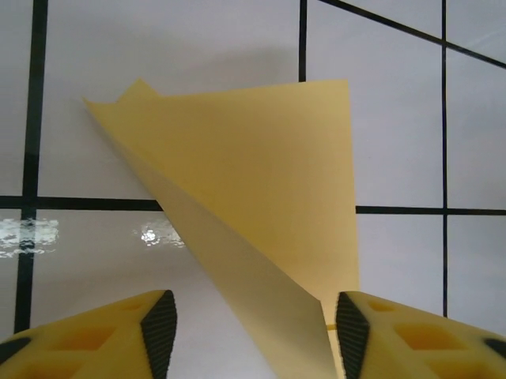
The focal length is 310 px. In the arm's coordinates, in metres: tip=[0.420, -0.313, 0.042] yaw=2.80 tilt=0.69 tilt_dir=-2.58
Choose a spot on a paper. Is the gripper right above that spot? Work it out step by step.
Paper: pixel (247, 169)
Spot straight below the gripper: (220, 284)
Error right in the picture ≈ 0.010 m
Error up in the picture ≈ 0.045 m
Picture right, in the arm's axes = (cos(yaw), sin(yaw)) = (cos(2.80), sin(2.80)) = (-0.942, 0.335)
Picture up, in the arm's axes = (-sin(yaw), cos(yaw)) = (-0.335, -0.942)
Move = error right · picture right + error up · picture up = 0.010 · (-0.942, 0.335) + 0.045 · (-0.335, -0.942) = (-0.024, -0.039) m
Target = tip + move = (0.420, -0.313) + (-0.024, -0.039) = (0.396, -0.352) m
Distance to move = √((-0.024)² + (-0.039)²) = 0.046 m
Lined up (within 0.02 m)? 0.046 ≥ 0.02, so no
